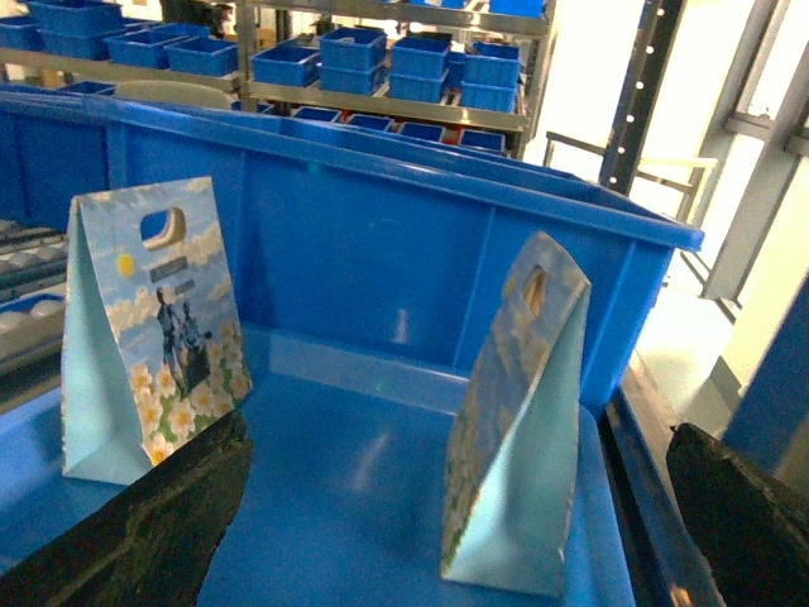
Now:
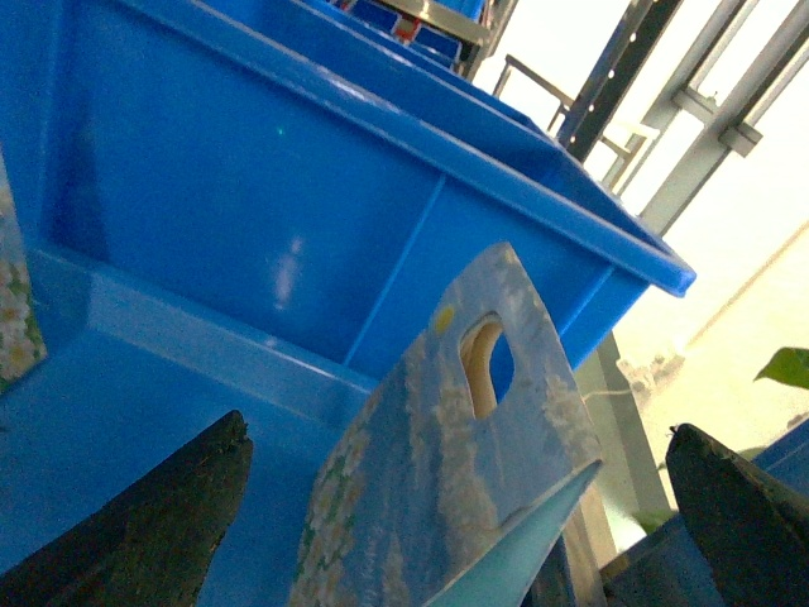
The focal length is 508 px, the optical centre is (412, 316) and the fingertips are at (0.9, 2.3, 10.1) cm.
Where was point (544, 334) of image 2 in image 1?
[562, 258]
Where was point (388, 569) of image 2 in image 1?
[501, 419]
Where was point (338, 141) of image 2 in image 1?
[416, 203]
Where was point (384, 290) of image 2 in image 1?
[471, 298]
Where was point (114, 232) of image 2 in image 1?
[280, 306]
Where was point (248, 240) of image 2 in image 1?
[370, 291]
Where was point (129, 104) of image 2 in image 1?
[281, 219]
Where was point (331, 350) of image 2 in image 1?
[442, 358]
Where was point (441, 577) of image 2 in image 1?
[528, 391]
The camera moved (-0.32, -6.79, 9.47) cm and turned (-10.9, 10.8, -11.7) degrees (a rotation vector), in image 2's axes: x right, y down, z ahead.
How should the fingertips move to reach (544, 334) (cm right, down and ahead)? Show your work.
Match in image 1: (562, 258)
Lens distortion: small
Corrected for the turn = (562, 258) rotated by (10.9, -10.8, 11.7) degrees = (484, 184)
Parallax in y = 184 − 334 = -150 px
Pixels from centre = 184 − 316 = -132 px
Depth = (focal length × move down − pixels from centre × move ahead) ÷ parallax = (508 × (-6.79) − (-132) × 9.47) ÷ (-150) = (-3449.32 − (-1250.04)) ÷ (-150) = -2199.28 ÷ (-150) = 14.7 cm
Right of the camera = (x − centre x) × depth ÷ focal length = (544 − 412) × 14.7 ÷ 508 = 3.8 cm
Down from the camera = (y − centre y) × depth ÷ focal length = (334 − 316) × 14.7 ÷ 508 = 0.5 cm
From the fingertips = (right, down, depth) − fingertips = (3.8, 0.5, 14.7) − (0.9, 2.3, 10.1) = (2.9, -1.8, 4.6) cm
Is that point where the fingertips would close? no
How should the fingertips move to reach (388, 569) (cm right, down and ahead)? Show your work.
Match in image 1: (501, 419)
Lens distortion: small
Corrected for the turn = (501, 419) rotated by (10.9, -10.8, 11.7) degrees = (392, 326)
Parallax in y = 326 − 569 = -243 px
Pixels from centre = 326 − 316 = 10 px
Depth = (focal length × move down − pixels from centre × move ahead) ÷ parallax = (508 × (-6.79) − 10 × 9.47) ÷ (-243) = (-3449.32 − 94.7) ÷ (-243) = -3544.02 ÷ (-243) = 14.6 cm
Right of the camera = (x − centre x) × depth ÷ focal length = (388 − 412) × 14.6 ÷ 508 = -0.7 cm
Down from the camera = (y − centre y) × depth ÷ focal length = (569 − 316) × 14.6 ÷ 508 = 7.3 cm
From the fingertips = (right, down, depth) − fingertips = (-0.7, 7.3, 14.6) − (0.9, 2.3, 10.1) = (-1.6, 5.0, 4.5) cm
Is that point where the fingertips would close? no
